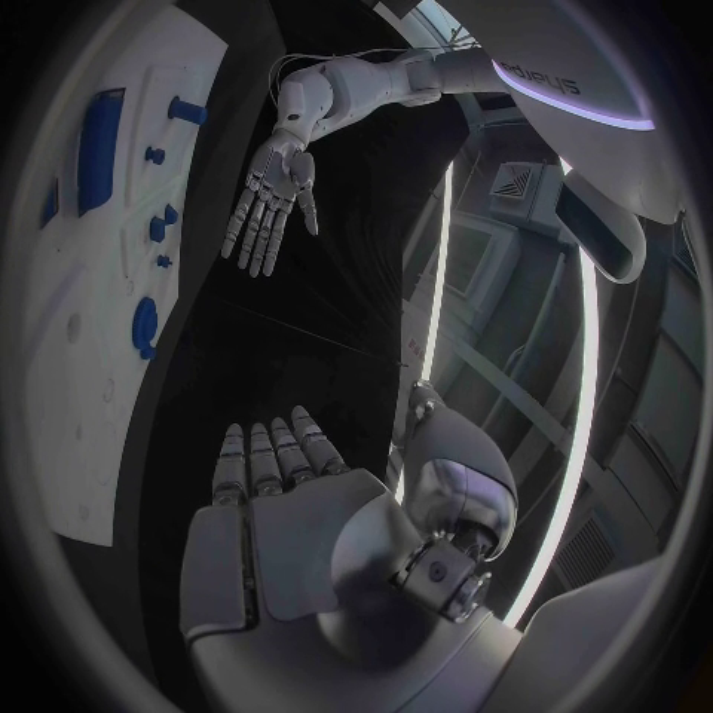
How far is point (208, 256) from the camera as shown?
0.507m

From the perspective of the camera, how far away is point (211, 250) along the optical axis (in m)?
0.521

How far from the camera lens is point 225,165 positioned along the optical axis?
0.337 meters

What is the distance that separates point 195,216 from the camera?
0.296m

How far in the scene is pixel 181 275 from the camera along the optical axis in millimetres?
336
